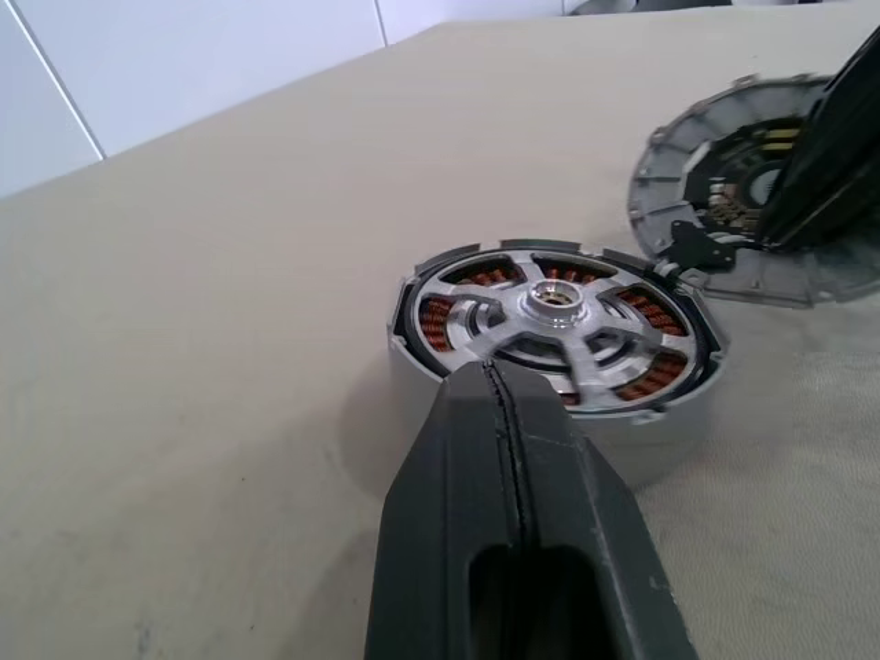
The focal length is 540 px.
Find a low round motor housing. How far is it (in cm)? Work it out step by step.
Pixel: (624, 340)
Opposite edges: (393, 312), (710, 390)
Apparent size = sqrt((710 - 393)^2 + (390 - 312)^2) = 326 px
Physical size ≈ 8.3 cm
Depth = focal length * physical size / apparent size = 540 * 8.3 / 326 = 13.7 cm
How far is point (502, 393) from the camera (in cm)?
7.8
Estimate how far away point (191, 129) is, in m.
0.53
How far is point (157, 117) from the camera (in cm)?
51.5
